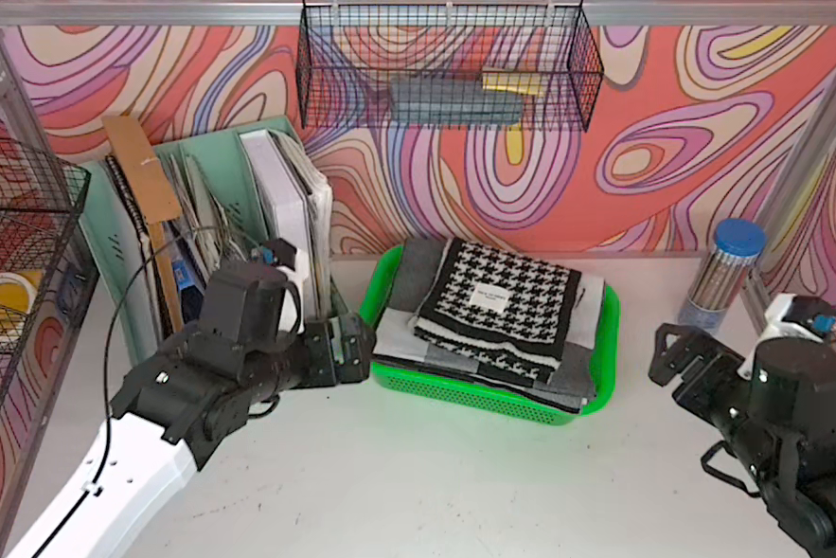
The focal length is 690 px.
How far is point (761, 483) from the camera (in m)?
0.56
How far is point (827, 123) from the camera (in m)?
1.03
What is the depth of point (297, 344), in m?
0.66
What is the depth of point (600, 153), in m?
1.11
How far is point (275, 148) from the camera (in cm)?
99.4
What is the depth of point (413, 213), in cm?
120.6
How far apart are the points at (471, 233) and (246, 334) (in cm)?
74.6
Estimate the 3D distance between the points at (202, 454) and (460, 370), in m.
0.48
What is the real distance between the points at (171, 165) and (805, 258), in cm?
100.1
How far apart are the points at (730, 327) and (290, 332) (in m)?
0.78
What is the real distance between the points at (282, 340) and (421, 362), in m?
0.33
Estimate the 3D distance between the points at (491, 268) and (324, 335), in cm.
39.0
